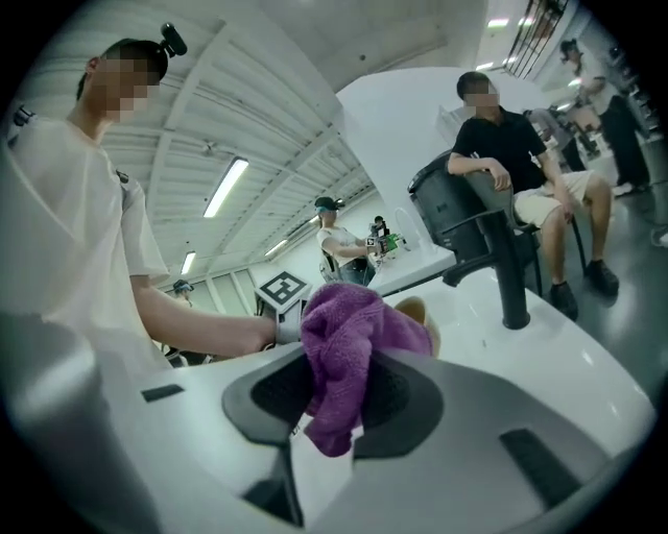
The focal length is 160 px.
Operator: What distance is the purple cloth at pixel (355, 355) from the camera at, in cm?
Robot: 7.1
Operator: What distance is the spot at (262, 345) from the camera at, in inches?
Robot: 7.1
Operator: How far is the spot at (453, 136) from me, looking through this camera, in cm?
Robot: 133.2
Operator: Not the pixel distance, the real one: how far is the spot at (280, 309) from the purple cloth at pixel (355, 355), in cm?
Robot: 14.3
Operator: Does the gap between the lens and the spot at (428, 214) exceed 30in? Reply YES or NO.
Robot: YES.
